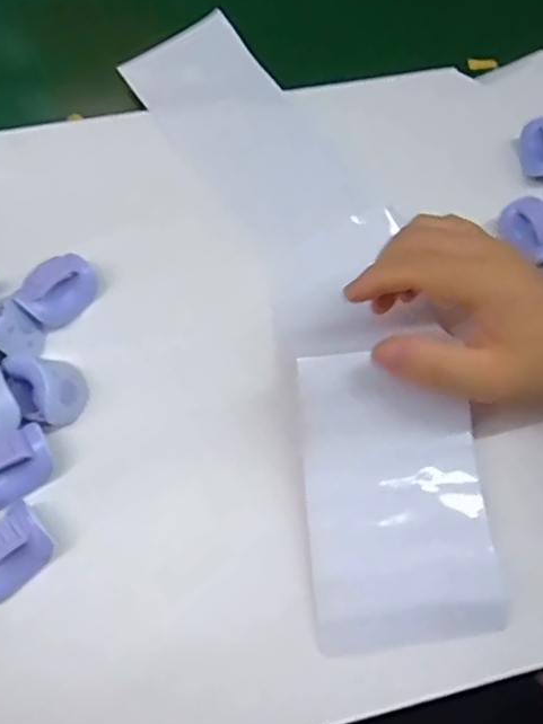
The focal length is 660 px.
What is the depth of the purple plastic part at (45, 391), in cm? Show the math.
Endpoints: (9, 388), (88, 388)
Actual size ≈ 4.0 cm
Size in pixels = 88 − 9 = 79 px
Distance from the camera = focal length × actual size ÷ size in pixels = 660 × 4.0 ÷ 79 = 33.4 cm
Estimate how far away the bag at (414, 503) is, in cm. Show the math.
Endpoints: (361, 351), (394, 647)
Actual size ≈ 14.2 cm
Size in pixels = √((394 − 361)² + (647 − 351)²) = 298 px
Distance from the camera = focal length × actual size ÷ size in pixels = 660 × 14.2 ÷ 298 = 31.4 cm
